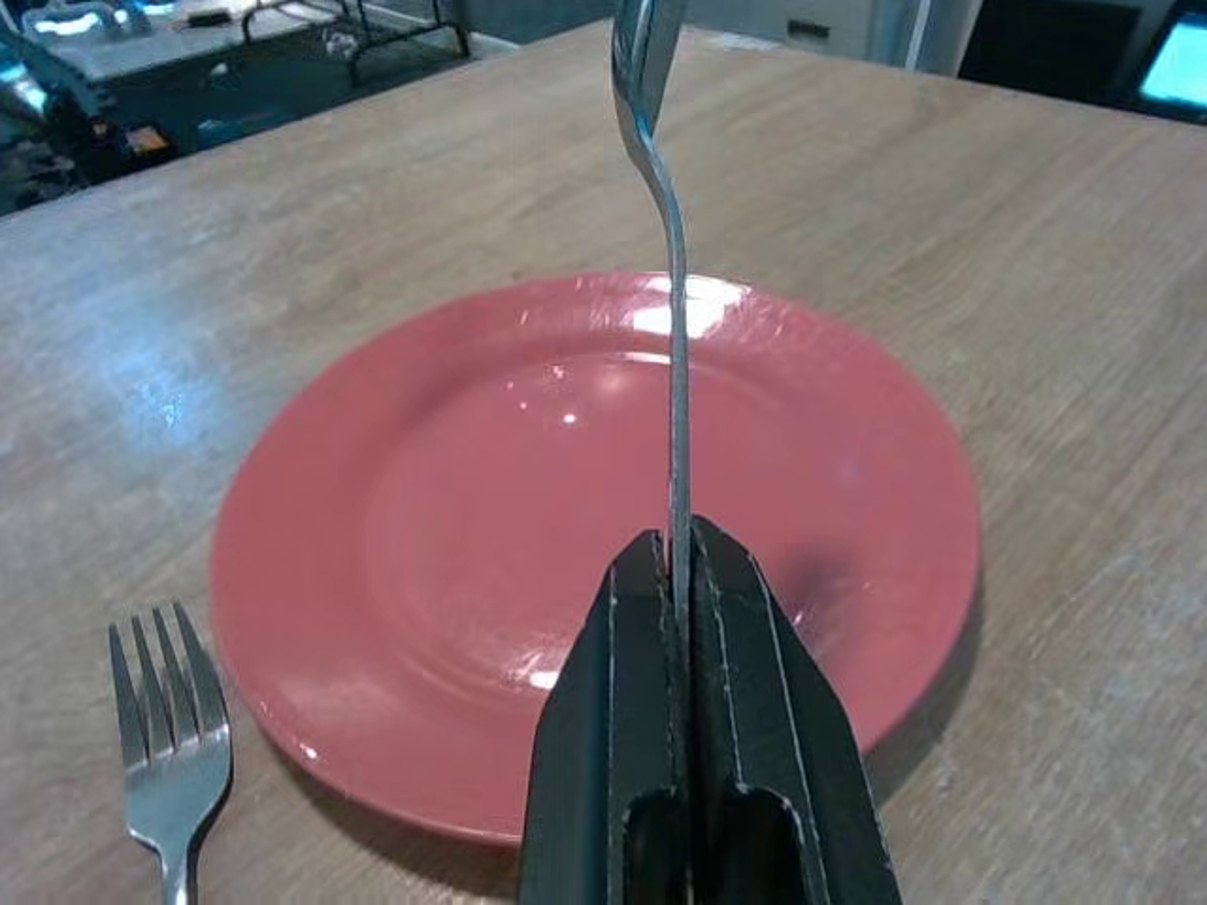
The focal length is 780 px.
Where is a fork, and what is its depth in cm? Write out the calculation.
Position in the image: (172, 738)
Edges: (123, 759), (232, 748)
Size in pixels = √((232 - 123)² + (759 - 748)²) = 110 px
Real size ≈ 2.7 cm
Depth = focal length × real size / size in pixels = 780 × 2.7 / 110 = 19.1 cm
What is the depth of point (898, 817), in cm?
17.3
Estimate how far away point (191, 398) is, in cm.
30.6
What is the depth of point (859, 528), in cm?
21.8
